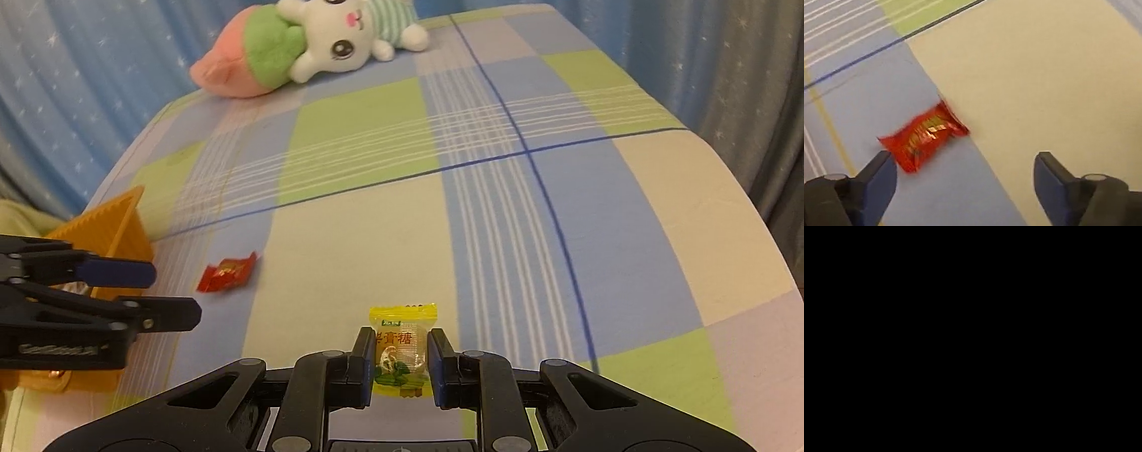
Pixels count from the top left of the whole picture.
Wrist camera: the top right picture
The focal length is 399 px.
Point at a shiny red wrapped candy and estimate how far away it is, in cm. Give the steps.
Pixel: (926, 135)
Opposite edges: (911, 119), (936, 153)
Apparent size = √((936 − 911)² + (153 − 119)²) = 42 px
Actual size ≈ 2.4 cm
Depth = focal length × actual size ÷ apparent size = 399 × 2.4 ÷ 42 = 22.8 cm
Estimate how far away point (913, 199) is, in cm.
21.4
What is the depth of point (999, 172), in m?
0.222
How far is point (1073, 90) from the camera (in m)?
0.251
